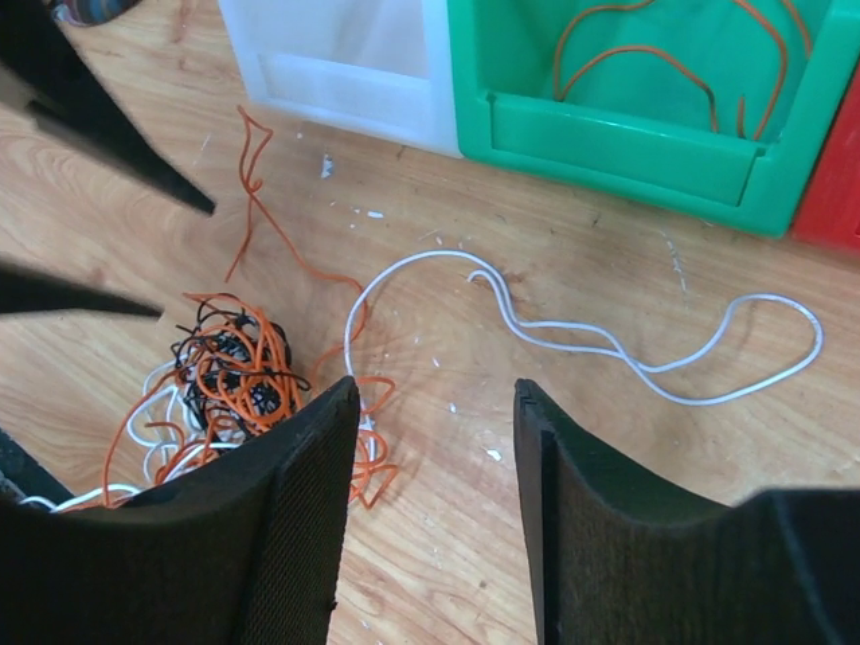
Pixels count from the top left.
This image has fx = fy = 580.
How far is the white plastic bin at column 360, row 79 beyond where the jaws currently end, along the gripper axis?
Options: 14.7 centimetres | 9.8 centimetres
14.7 centimetres
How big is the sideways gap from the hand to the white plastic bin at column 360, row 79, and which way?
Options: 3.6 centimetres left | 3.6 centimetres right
3.6 centimetres left
